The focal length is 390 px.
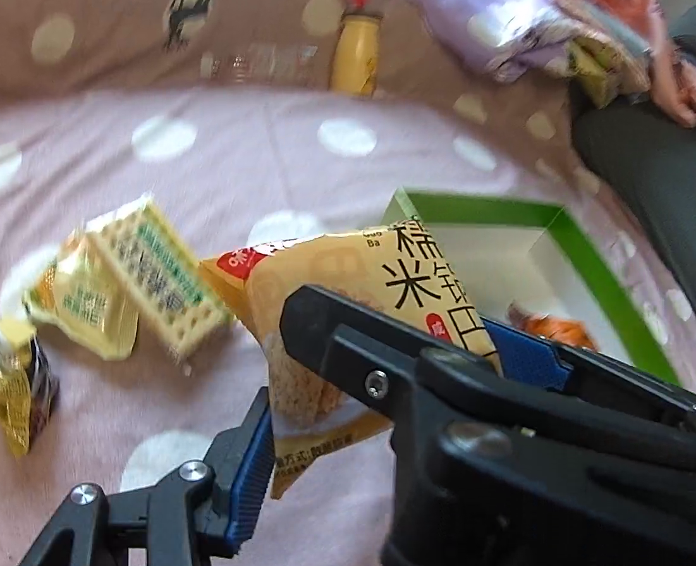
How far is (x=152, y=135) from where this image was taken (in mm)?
341

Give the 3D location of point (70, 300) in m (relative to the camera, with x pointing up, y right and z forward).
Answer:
(-0.009, -0.175, 0.199)

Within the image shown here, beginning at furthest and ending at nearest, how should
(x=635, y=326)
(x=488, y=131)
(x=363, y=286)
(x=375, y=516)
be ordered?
1. (x=488, y=131)
2. (x=635, y=326)
3. (x=375, y=516)
4. (x=363, y=286)

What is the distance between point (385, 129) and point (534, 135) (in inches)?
16.24

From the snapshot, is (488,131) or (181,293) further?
(488,131)

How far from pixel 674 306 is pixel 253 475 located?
2.424 ft

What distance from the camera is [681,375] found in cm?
39.0

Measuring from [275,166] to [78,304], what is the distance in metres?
0.227

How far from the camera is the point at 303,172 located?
367mm

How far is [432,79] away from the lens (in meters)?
0.584

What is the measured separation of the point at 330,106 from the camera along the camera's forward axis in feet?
1.544

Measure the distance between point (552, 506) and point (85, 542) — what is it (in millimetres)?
76

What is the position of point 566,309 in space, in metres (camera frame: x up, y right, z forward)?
(-0.025, 0.219, 0.346)

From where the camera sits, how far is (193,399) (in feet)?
0.682

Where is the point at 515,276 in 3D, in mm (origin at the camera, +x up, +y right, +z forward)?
(8, 166, 360)

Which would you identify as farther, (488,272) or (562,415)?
(488,272)

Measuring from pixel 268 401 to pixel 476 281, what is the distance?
0.910 ft

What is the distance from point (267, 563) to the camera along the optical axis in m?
0.158

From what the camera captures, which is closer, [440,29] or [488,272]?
[488,272]

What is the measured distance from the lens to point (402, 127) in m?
0.490

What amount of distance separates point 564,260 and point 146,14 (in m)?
0.603

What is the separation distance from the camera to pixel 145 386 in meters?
0.203

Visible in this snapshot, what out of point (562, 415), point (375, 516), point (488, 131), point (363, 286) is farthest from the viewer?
point (488, 131)
